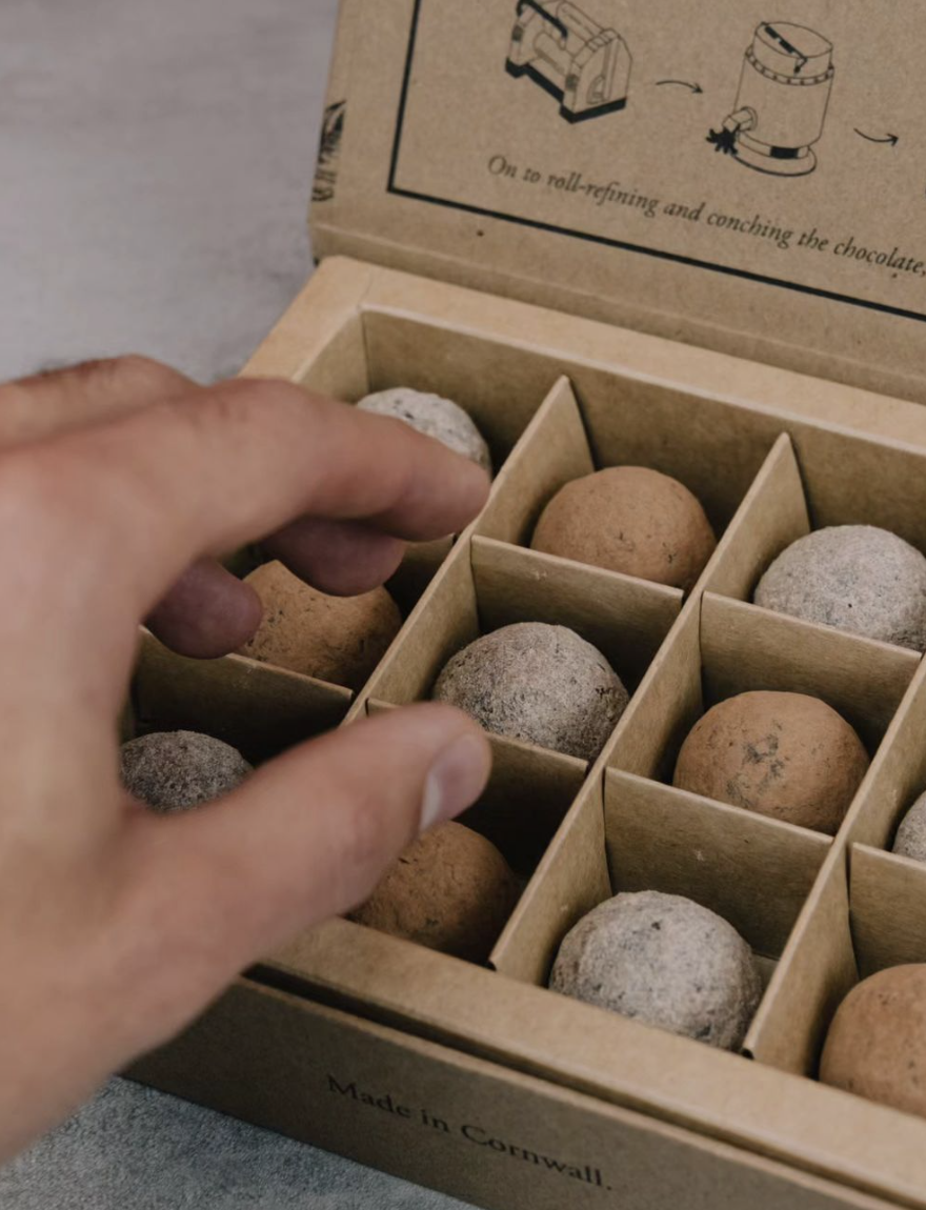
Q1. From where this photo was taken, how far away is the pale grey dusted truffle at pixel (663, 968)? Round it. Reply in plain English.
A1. Close to 32cm.

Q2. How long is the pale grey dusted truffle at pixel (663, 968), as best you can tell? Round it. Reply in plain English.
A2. Around 3cm long.

